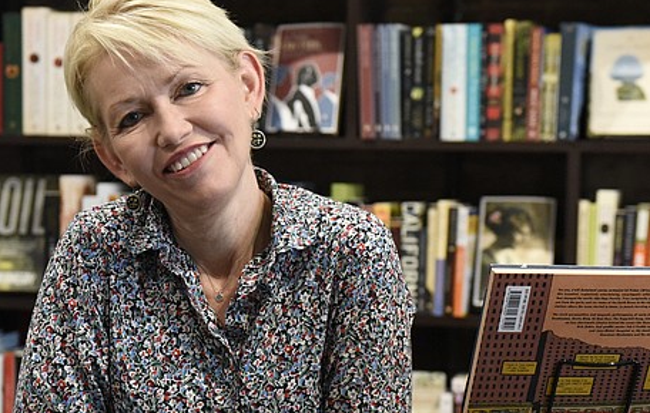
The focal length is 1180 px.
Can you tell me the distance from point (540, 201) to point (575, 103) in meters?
0.24

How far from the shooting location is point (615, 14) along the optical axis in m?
2.96

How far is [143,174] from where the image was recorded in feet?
4.90

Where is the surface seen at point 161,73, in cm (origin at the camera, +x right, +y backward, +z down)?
(-20, -146, -17)

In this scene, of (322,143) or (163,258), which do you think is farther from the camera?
(322,143)

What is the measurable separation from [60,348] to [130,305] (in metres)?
0.11

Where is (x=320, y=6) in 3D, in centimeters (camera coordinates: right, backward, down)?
(-1, -306, -52)

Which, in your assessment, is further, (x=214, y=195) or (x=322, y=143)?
(x=322, y=143)

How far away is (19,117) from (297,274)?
1.56 m

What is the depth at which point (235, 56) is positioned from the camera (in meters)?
1.56

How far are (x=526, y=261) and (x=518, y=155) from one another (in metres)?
0.32

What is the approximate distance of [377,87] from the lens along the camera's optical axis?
2.79m

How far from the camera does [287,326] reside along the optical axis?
1.54 metres

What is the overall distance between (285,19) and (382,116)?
18.0 inches

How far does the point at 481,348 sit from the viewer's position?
1190 millimetres

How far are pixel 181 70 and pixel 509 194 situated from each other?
1.67 meters

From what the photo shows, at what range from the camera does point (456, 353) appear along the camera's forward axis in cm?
304

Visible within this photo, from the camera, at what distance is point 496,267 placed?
3.86ft

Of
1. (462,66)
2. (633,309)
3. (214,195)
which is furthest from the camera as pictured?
(462,66)

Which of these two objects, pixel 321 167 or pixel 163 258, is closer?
pixel 163 258

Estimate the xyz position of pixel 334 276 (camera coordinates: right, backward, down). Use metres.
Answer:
(0.01, -1.56, 0.09)

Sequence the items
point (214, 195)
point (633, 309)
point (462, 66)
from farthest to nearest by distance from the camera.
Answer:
point (462, 66)
point (214, 195)
point (633, 309)

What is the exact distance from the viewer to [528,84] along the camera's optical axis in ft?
9.00
